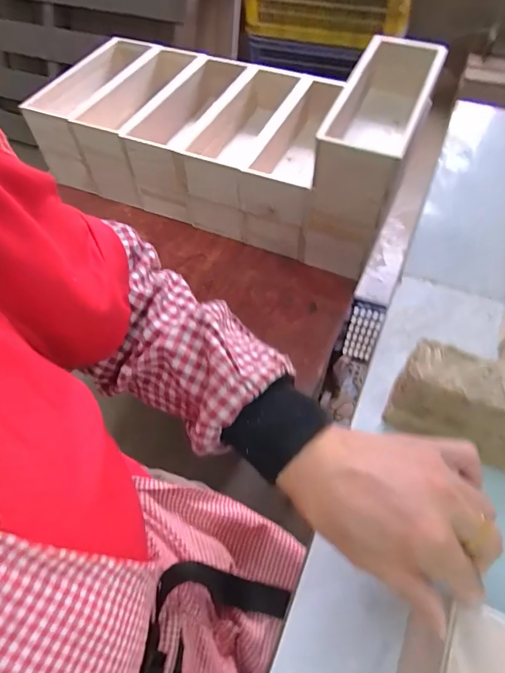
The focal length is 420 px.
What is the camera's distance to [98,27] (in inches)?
59.67

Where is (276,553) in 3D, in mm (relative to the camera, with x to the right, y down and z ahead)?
(24, 218, 416)

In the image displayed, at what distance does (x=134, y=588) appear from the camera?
0.173 metres

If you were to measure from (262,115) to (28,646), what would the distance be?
42.43 inches

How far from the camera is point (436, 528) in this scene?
0.214 m

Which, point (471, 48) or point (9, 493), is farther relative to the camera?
point (471, 48)

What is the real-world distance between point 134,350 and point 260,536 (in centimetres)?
25.0

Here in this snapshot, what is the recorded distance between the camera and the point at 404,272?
51.2cm

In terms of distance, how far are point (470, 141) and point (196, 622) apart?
716 millimetres

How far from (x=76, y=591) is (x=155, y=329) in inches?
6.39

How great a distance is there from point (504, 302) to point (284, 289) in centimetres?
40.0

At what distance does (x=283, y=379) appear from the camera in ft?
0.904

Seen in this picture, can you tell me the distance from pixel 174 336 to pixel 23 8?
6.307 feet

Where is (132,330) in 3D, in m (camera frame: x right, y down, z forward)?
(-0.083, -0.004, 0.290)

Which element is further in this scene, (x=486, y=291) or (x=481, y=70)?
(x=481, y=70)

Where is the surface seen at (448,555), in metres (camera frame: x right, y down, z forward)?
(0.103, 0.116, 0.219)

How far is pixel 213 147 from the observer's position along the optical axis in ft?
2.792

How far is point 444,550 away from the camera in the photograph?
21.5cm

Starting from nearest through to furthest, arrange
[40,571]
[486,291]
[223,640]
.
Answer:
1. [40,571]
2. [223,640]
3. [486,291]

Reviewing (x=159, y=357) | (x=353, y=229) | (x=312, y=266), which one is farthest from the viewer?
(x=312, y=266)

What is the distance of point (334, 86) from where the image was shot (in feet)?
2.828

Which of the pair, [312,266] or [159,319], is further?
[312,266]

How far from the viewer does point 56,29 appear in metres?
1.552
